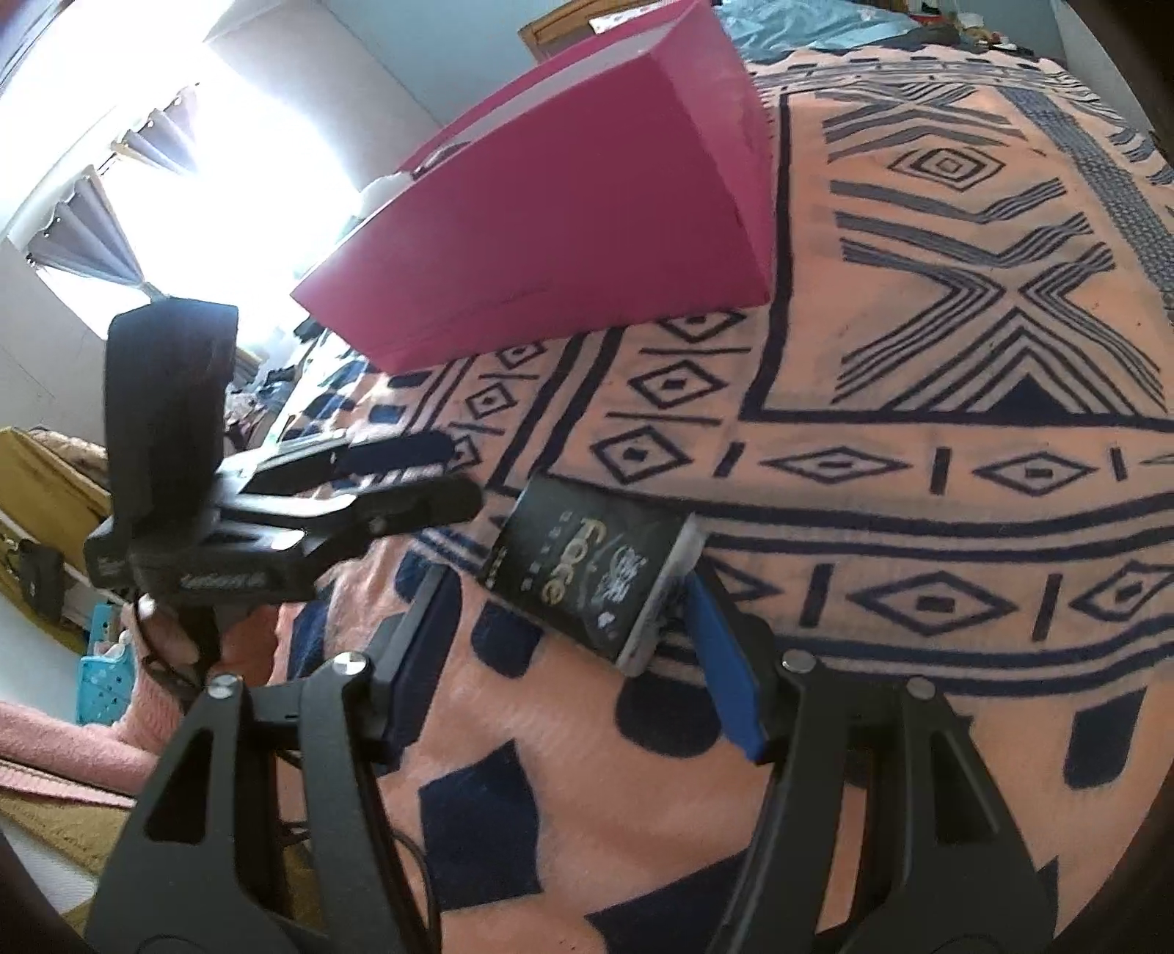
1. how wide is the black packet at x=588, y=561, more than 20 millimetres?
yep
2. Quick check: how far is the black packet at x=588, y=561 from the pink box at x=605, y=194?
119 millimetres
